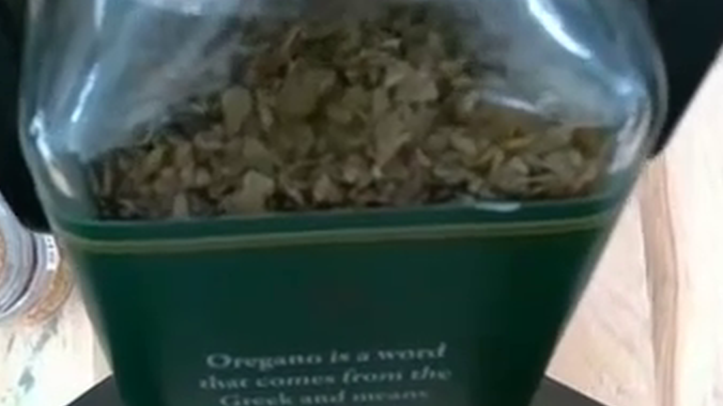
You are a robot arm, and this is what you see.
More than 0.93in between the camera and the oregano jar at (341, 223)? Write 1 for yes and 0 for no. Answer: 1
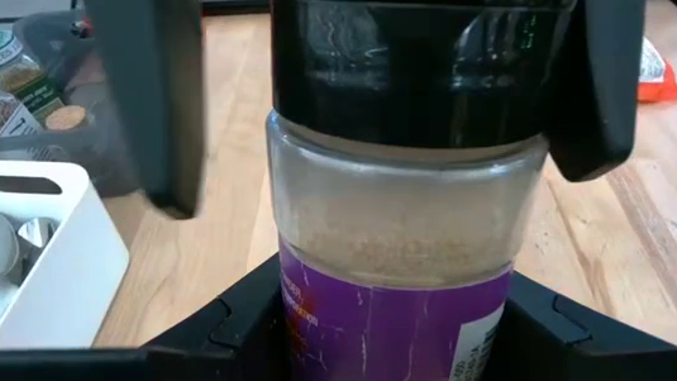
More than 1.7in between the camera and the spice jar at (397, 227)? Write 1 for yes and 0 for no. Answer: 1
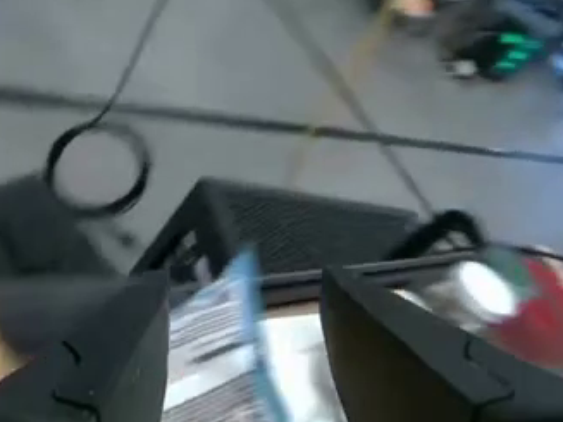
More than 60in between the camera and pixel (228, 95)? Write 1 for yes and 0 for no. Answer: 1
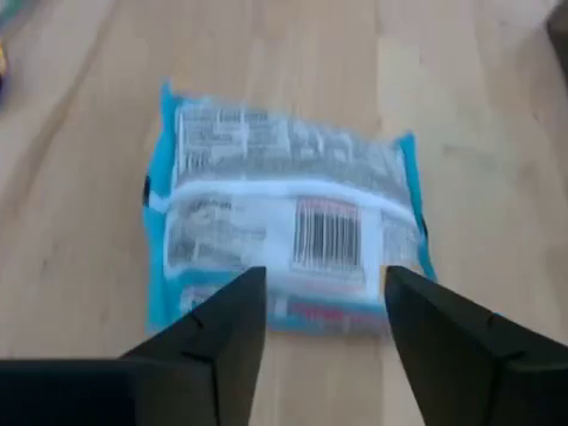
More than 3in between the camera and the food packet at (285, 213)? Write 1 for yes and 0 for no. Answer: 1
